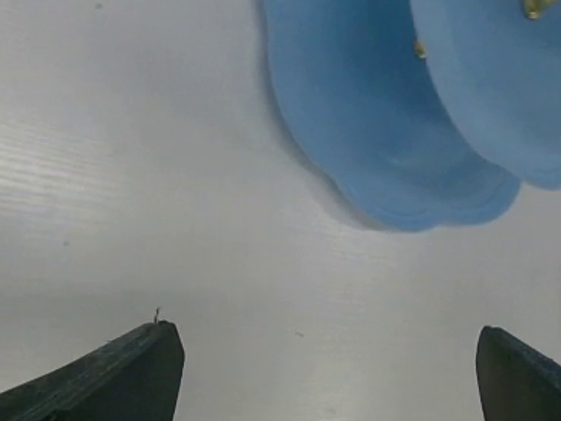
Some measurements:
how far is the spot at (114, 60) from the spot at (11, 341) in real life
~15.6 cm
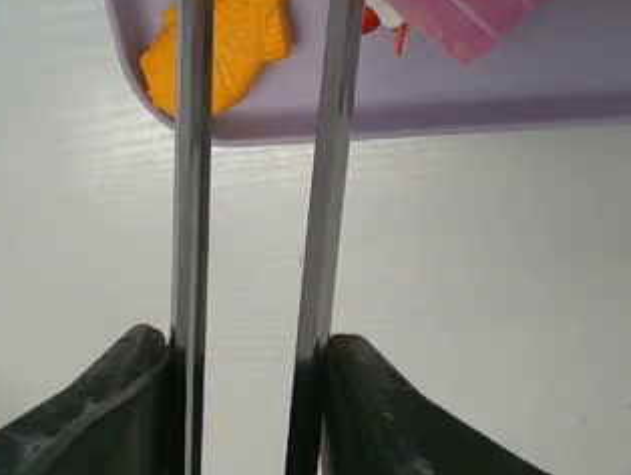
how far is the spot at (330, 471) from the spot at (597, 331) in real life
~23.1 cm
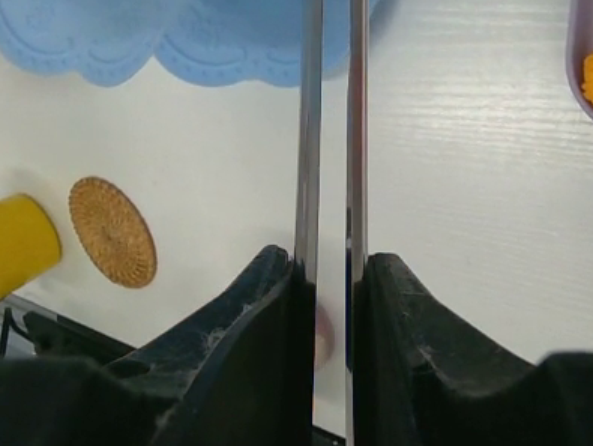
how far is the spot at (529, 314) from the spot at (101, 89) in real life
~34.0 cm
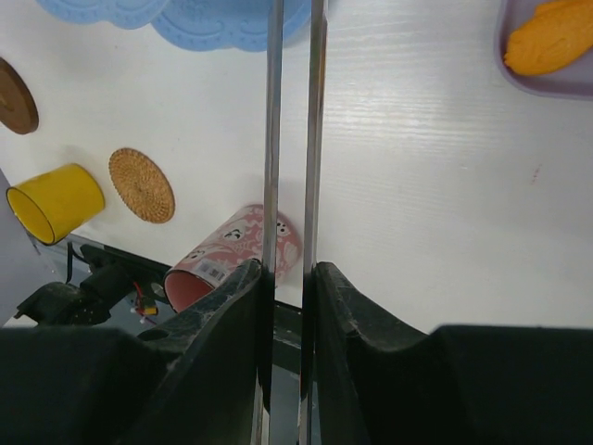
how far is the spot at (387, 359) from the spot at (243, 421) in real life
~6.4 cm
